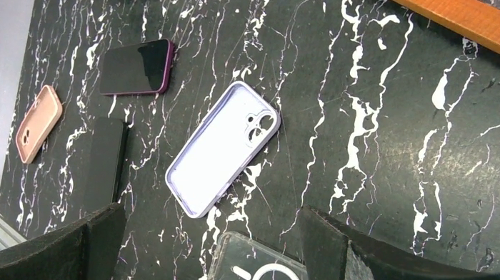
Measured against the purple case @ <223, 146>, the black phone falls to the left in the image.
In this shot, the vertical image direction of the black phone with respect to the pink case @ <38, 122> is down.
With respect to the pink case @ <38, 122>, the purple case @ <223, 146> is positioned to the right in the frame.
